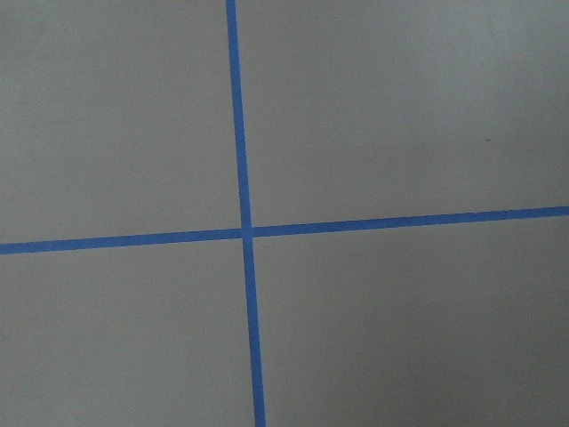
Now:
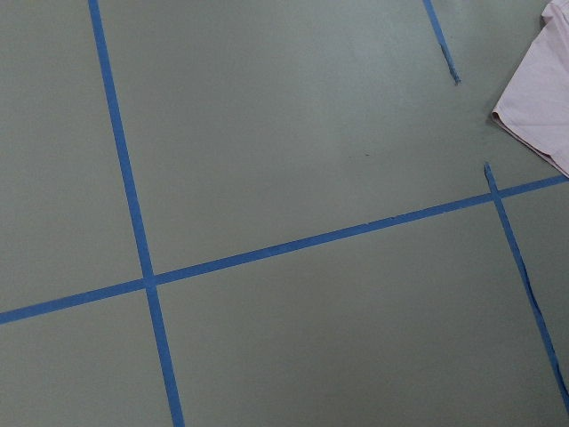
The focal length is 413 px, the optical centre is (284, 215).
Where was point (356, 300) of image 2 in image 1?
[448, 289]
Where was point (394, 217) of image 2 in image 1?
[505, 211]
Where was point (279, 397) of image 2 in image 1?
[354, 369]
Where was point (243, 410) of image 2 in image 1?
[317, 374]
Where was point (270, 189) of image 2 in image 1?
[379, 160]
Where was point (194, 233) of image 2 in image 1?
[295, 192]
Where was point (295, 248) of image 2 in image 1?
[394, 225]
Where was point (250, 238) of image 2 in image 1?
[350, 207]
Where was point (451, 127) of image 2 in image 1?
out of view
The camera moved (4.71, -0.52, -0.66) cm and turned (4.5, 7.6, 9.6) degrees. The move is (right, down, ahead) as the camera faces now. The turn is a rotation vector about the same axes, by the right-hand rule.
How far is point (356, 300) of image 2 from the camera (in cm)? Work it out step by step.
Match in image 1: (448, 289)
Lens distortion: small
With the camera's turn undone = (448, 289) rotated by (-4.5, -7.6, -9.6) degrees = (402, 296)
Parallax in x = 402 − 356 = 46 px
Pixels from centre = 402 − 284 = 118 px
Depth = (focal length × move right − pixels from centre × move ahead) ÷ parallax = (413 × 4.71 − 118 × (-0.66)) ÷ 46 = (1945.23 − (-77.88)) ÷ 46 = 2023.11 ÷ 46 = 44.0 cm
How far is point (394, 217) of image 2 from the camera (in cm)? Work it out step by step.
Match in image 1: (505, 211)
Lens distortion: small
With the camera's turn undone = (505, 211) rotated by (-4.5, -7.6, -9.6) degrees = (438, 212)
Parallax in x = 438 − 394 = 44 px
Pixels from centre = 438 − 284 = 154 px
Depth = (focal length × move right − pixels from centre × move ahead) ÷ parallax = (413 × 4.71 − 154 × (-0.66)) ÷ 44 = (1945.23 − (-101.64)) ÷ 44 = 2046.87 ÷ 44 = 46.5 cm
